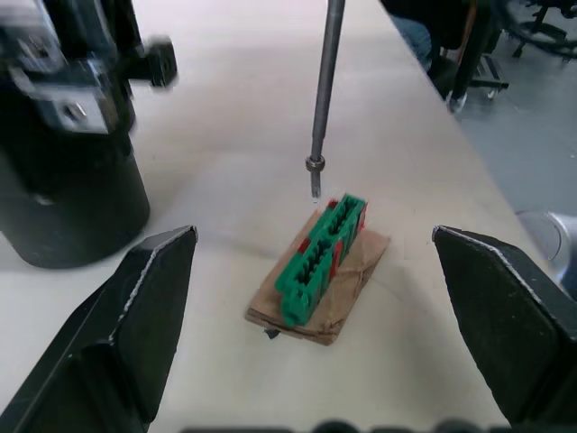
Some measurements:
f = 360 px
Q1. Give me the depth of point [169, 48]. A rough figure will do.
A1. Approximately 104 millimeters.

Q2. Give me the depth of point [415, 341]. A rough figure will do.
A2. Approximately 98 millimeters.

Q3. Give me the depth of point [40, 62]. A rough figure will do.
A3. Approximately 80 millimeters.

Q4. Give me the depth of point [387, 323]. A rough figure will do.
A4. Approximately 102 millimeters.

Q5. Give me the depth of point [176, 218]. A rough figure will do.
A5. Approximately 135 millimeters.

